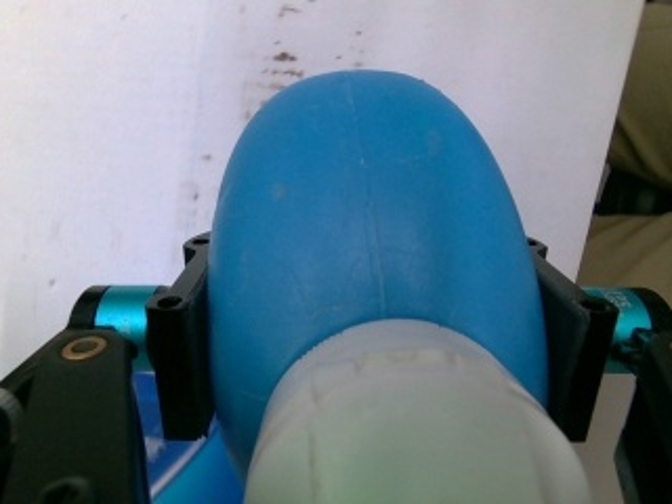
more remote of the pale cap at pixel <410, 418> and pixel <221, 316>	Pixel <221, 316>
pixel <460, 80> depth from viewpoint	32.8 centimeters
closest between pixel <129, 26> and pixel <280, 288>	Pixel <280, 288>
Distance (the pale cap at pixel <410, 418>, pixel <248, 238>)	4.4 centimeters
